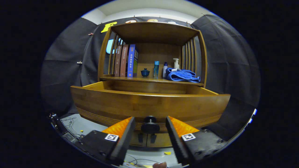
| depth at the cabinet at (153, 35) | 436 millimetres |
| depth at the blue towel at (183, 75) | 354 millimetres |
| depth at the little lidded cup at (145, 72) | 546 millimetres |
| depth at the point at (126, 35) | 420 millimetres |
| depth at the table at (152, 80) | 337 millimetres |
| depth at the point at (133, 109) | 159 millimetres |
